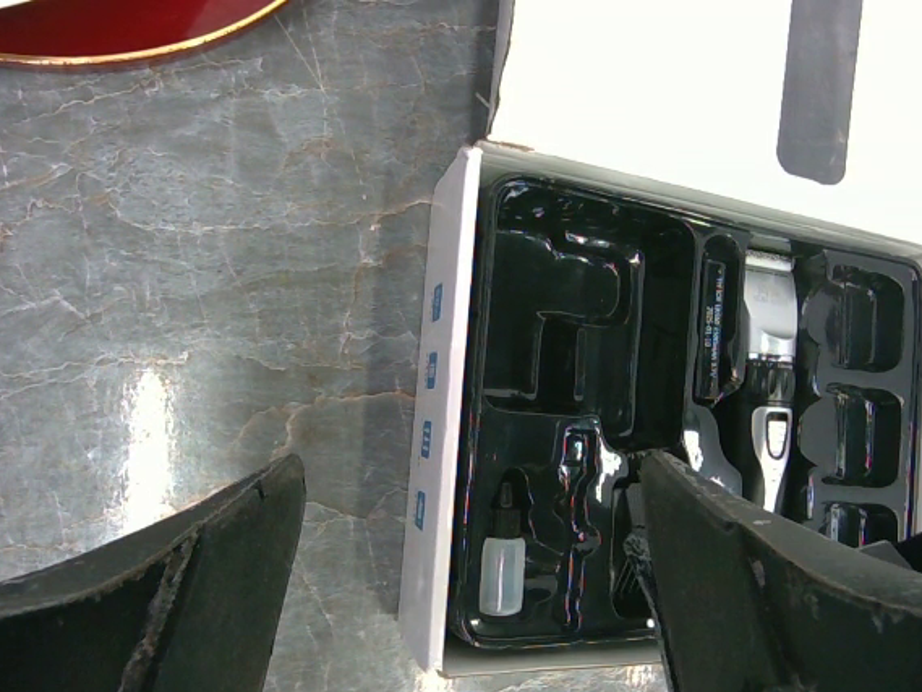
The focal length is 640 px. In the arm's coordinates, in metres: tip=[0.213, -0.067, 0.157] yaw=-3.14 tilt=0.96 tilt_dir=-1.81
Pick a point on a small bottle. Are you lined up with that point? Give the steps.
Small bottle: pixel (504, 546)
Where the gripper would land, going straight down: (367, 445)
Error right in the picture: about 0.048 m
Error up in the picture: about -0.040 m
Picture right, in the arm's axes = (cos(yaw), sin(yaw)) = (cos(-3.14), sin(-3.14)) = (-1.000, -0.002)
Picture up, in the arm's axes = (-sin(yaw), cos(yaw)) = (0.002, -1.000)
Move = error right * picture right + error up * picture up = 0.048 * (-1.000, -0.002) + (-0.040) * (0.002, -1.000) = (-0.048, 0.040) m
New position = tip + move = (0.213, -0.067) + (-0.048, 0.040) = (0.165, -0.027) m
Distance to move = sqrt((-0.048)^2 + 0.040^2) = 0.062 m
Lined up (within 0.02 m)? 0.062 >= 0.02, so no
